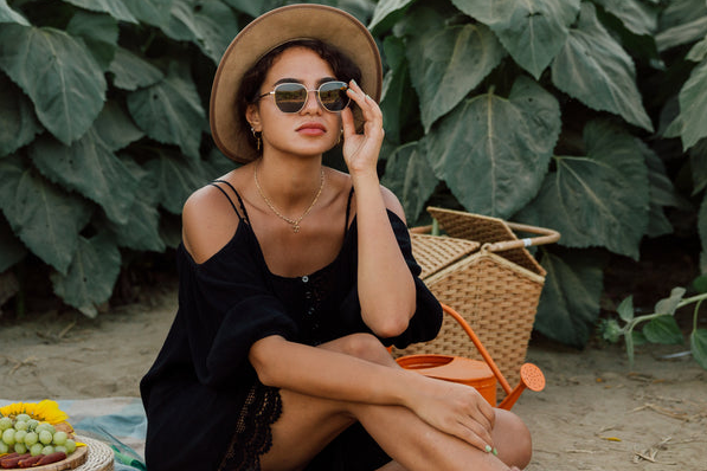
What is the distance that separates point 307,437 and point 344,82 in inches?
35.3

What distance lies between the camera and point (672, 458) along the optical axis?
3.38m

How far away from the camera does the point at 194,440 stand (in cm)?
270

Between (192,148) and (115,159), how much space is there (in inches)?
18.8

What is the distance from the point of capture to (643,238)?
5585 millimetres

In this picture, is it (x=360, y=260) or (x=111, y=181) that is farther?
(x=111, y=181)

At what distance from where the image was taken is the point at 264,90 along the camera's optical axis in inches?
109

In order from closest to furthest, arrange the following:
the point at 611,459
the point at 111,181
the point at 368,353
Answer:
the point at 368,353 → the point at 611,459 → the point at 111,181

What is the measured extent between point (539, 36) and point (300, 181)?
166cm

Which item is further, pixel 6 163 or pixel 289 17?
pixel 6 163

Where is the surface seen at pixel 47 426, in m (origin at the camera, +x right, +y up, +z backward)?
(-0.76, -0.47, -2.69)

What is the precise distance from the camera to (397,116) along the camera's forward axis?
15.0ft

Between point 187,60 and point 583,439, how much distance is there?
110 inches

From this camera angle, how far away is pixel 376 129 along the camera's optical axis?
276cm

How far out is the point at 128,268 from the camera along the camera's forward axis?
513cm

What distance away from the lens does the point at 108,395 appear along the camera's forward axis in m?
3.97

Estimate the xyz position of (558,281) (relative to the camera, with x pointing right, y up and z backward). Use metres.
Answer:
(0.81, -0.18, -4.42)

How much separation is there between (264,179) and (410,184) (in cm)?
165

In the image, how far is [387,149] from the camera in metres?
4.69

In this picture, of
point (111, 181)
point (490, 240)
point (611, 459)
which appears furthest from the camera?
point (111, 181)

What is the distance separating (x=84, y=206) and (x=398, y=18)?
157 cm

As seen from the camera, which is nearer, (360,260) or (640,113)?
(360,260)

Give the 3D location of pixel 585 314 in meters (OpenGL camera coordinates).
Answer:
(0.92, -0.31, -4.42)
